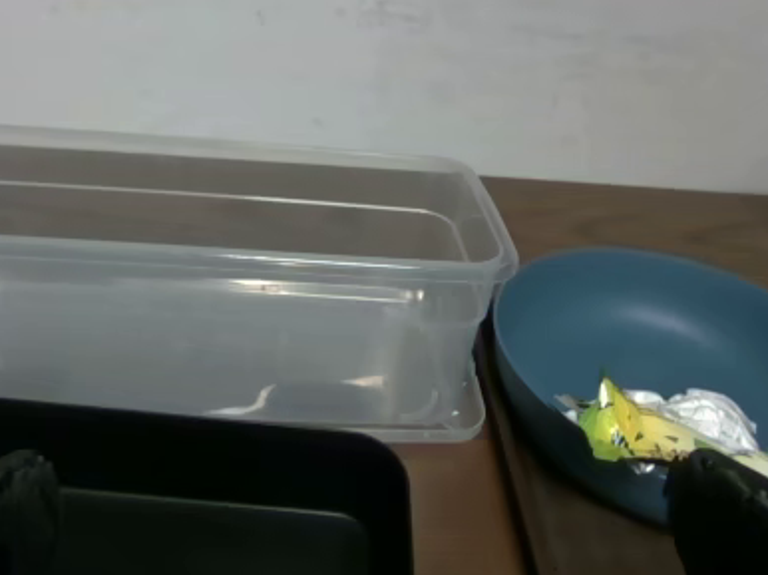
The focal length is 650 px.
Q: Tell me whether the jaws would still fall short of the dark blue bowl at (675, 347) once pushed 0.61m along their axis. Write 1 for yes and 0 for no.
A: 0
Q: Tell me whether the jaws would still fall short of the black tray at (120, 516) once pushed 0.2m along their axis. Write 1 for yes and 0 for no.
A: 0
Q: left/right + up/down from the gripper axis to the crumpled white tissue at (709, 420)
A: It's 16.4cm right and 12.9cm down.
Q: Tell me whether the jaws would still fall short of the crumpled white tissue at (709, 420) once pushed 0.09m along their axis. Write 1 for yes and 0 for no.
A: 1
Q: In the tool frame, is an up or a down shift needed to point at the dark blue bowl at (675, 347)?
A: Move the gripper down.
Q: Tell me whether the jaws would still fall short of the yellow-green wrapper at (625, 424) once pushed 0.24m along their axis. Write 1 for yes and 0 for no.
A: 0
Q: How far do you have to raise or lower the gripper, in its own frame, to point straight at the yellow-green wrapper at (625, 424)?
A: Move 10.5cm down.
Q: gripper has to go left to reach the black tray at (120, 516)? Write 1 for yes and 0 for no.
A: 1
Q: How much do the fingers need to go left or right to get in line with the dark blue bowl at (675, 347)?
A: From here, 19.4cm right.
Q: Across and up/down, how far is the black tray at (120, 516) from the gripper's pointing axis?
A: It's 10.1cm left and 14.5cm down in the gripper's frame.
